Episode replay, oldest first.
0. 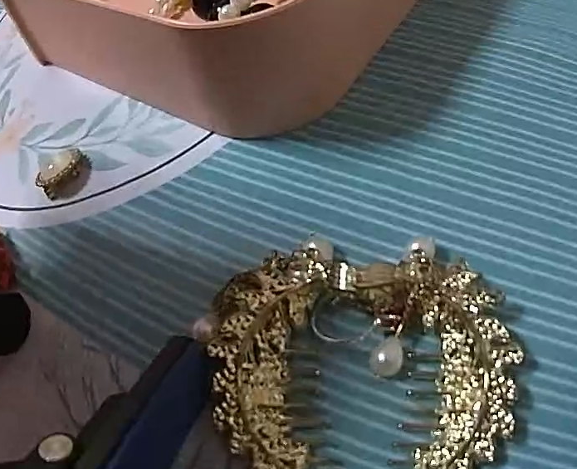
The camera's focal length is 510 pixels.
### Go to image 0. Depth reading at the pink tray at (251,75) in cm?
about 13.3 centimeters

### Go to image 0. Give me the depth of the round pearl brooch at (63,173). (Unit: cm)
about 16.2 centimeters

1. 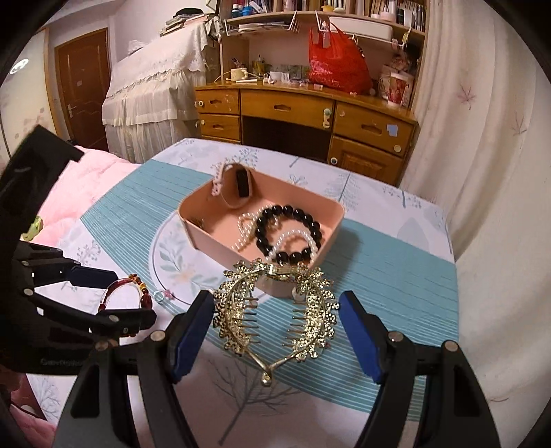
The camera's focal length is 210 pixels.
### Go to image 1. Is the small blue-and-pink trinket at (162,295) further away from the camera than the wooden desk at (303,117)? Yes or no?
no

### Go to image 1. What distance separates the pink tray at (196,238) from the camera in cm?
about 23.2 centimeters

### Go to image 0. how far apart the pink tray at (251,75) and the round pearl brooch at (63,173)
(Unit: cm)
about 7.7 centimeters

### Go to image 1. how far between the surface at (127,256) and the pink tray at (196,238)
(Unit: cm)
about 12.0 centimeters

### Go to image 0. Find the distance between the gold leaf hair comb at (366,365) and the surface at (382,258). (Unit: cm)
about 2.9 centimeters

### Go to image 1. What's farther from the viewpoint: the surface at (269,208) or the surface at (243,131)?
the surface at (243,131)

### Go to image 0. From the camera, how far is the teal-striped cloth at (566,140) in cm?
about 13.5 centimeters

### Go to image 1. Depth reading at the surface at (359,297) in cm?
about 21.2 centimeters

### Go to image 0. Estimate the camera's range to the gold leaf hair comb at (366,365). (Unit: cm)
about 11.8 centimeters

